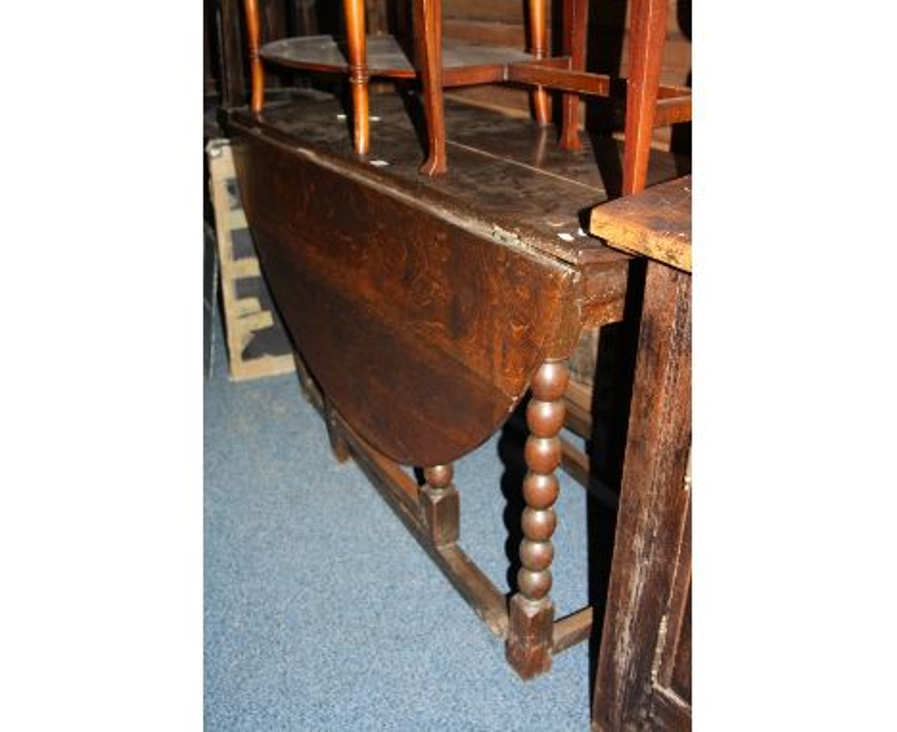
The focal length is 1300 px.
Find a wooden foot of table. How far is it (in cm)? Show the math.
Location: (537, 529)
Endpoints: (526, 675), (549, 365)
Size in pixels = √((549 - 526)² + (675 - 365)²) = 311 px
Physical size ≈ 51.9 cm
Distance from the camera = focal length · physical size / size in pixels = 1300 · 51.9 / 311 = 216.9 cm
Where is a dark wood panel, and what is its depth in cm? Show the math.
Location: (401, 303)
Endpoints: (236, 158), (516, 399)
Size in pixels = √((516 - 236)² + (399 - 158)²) = 369 px
Physical size ≈ 63.2 cm
Distance from the camera = focal length · physical size / size in pixels = 1300 · 63.2 / 369 = 222.7 cm
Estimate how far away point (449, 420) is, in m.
2.15
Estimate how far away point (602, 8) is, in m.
2.74
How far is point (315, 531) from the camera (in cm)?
272.9
